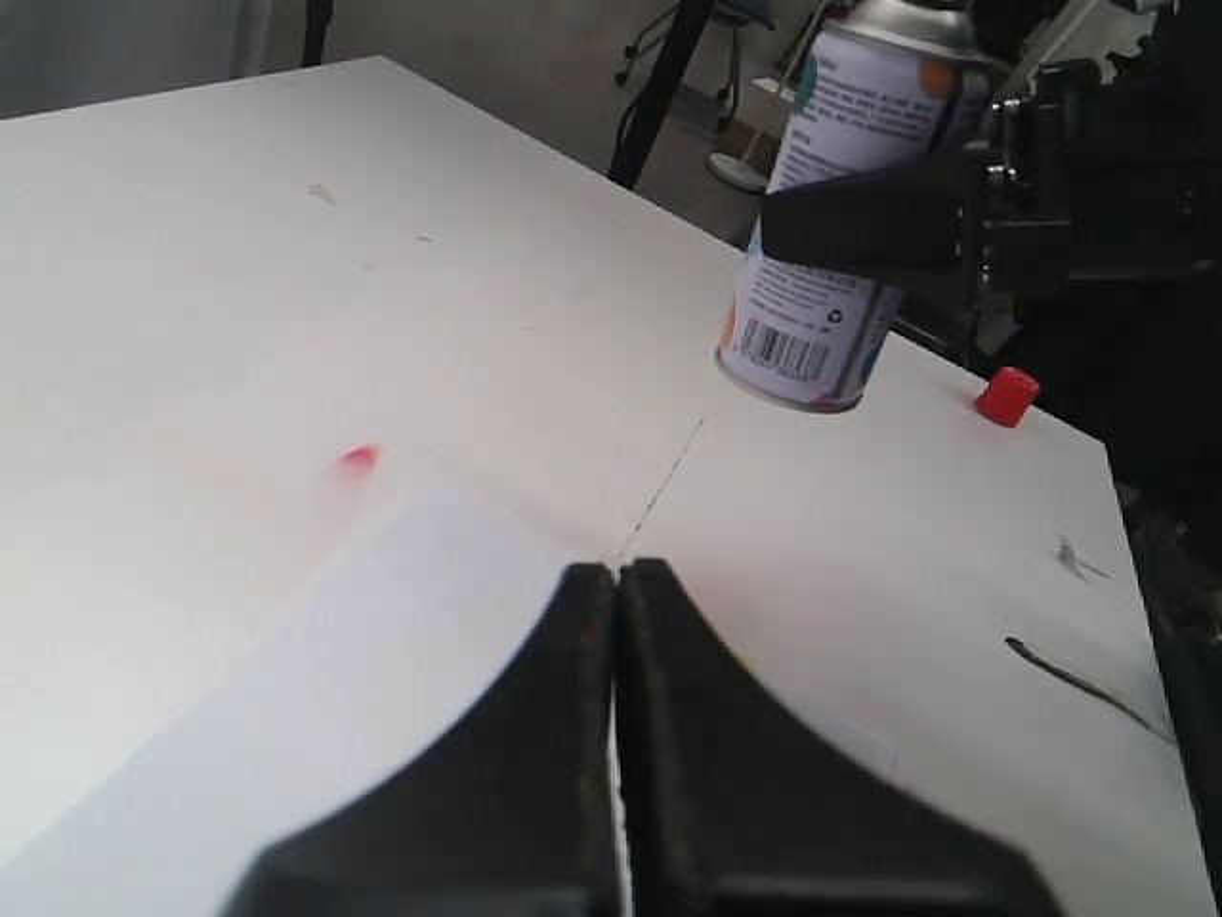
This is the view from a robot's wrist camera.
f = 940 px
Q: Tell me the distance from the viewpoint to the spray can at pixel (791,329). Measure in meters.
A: ~0.282 m
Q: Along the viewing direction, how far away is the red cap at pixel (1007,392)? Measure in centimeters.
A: ~71.5 cm
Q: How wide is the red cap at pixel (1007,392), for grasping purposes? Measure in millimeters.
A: ~35 mm
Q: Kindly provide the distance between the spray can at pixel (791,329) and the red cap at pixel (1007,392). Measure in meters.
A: ~0.498 m
